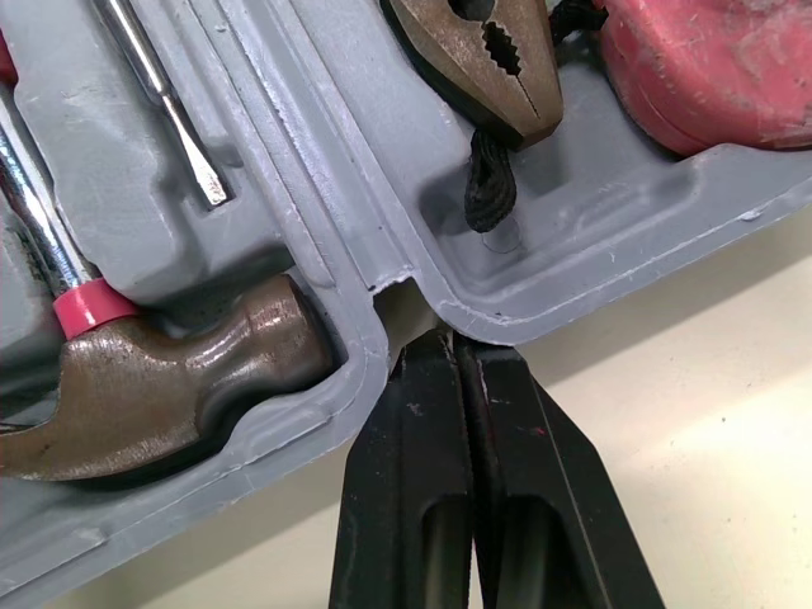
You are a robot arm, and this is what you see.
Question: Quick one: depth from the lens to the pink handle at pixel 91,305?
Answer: 9.0 cm.

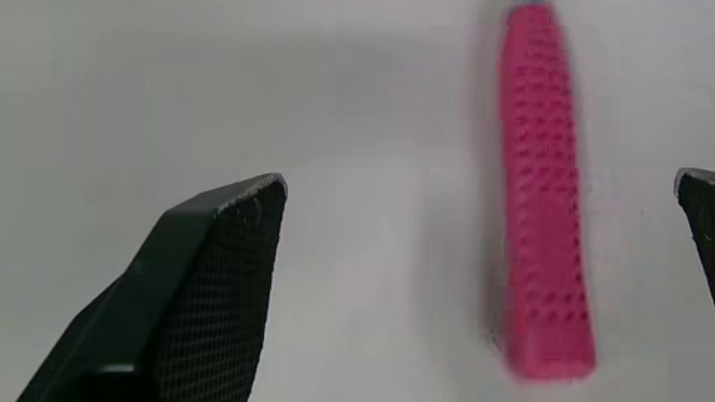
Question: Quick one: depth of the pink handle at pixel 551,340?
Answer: 14.8 cm.

